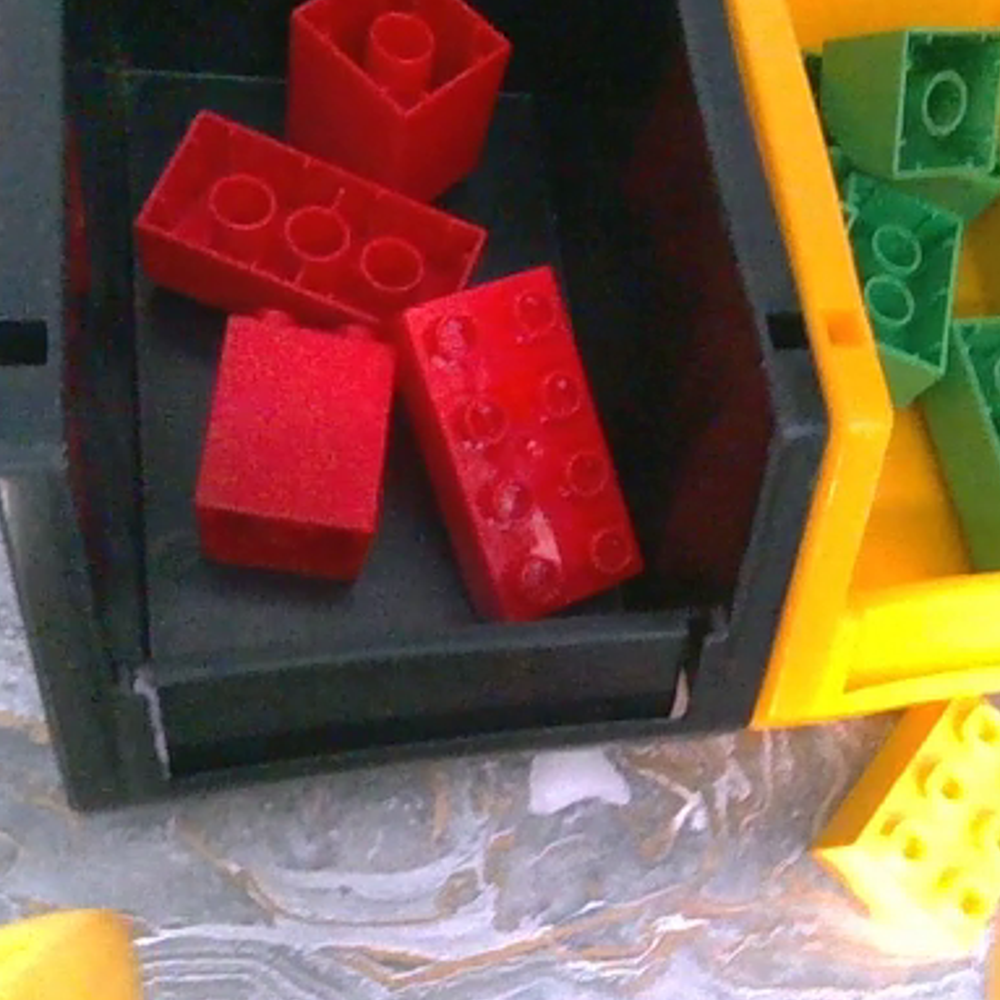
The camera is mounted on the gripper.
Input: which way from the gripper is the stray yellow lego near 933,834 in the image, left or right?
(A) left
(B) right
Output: (B)
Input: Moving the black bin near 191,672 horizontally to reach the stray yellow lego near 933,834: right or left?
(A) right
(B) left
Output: (A)
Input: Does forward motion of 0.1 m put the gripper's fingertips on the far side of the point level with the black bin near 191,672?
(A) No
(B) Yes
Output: (B)
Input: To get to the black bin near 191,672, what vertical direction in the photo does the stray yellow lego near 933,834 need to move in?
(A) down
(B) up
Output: (B)
